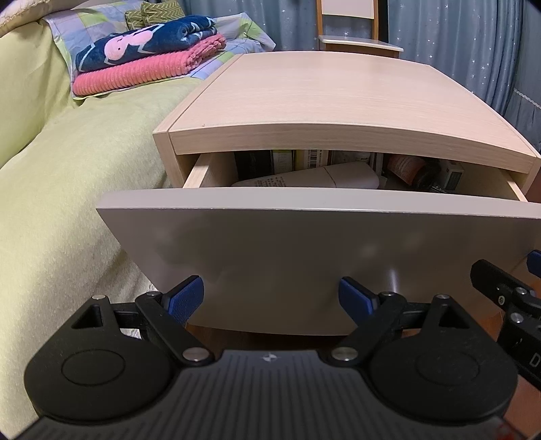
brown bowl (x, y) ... not in this picture
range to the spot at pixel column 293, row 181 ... 25.0 cm
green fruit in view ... false
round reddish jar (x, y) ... column 404, row 166
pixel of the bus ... not in frame
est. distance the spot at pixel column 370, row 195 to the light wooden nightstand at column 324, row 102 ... 13.0 cm
